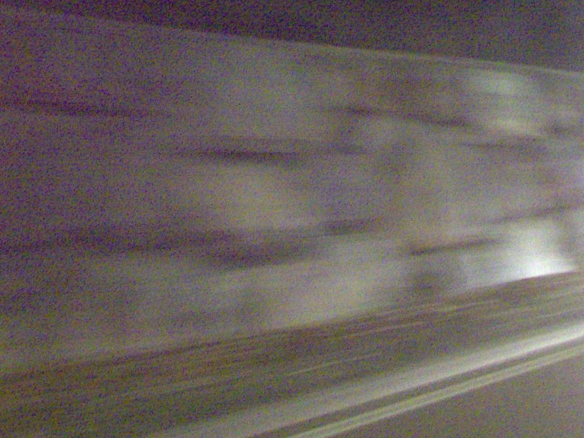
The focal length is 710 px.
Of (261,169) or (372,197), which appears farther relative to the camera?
(372,197)

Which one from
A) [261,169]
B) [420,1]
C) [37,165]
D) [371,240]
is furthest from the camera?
[420,1]

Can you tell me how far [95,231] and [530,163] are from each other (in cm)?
428

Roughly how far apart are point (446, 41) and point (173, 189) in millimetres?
7457

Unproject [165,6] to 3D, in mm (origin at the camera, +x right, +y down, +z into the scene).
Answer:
(-1461, -2415, 8599)

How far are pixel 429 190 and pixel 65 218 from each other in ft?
9.62

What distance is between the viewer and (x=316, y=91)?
5555mm

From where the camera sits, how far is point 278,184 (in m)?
5.33

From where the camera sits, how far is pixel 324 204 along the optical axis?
18.3 feet

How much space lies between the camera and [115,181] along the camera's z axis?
4.75 metres

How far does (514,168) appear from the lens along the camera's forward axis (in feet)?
22.1

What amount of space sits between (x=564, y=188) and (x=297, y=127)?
128 inches

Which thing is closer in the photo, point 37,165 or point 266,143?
point 37,165

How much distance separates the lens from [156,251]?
4906 mm

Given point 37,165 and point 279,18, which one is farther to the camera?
point 279,18

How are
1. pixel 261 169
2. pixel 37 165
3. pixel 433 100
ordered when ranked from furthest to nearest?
pixel 433 100, pixel 261 169, pixel 37 165

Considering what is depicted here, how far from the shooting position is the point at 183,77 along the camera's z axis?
5124 millimetres

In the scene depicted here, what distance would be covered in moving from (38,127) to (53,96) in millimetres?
204

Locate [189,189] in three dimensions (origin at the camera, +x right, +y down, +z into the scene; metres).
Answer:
(-0.67, -0.20, 5.02)

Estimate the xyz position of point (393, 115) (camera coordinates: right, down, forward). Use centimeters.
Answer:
(86, -85, 599)

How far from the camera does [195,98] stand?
5081mm

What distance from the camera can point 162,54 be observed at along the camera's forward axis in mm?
4923

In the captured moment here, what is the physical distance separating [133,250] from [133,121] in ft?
2.63
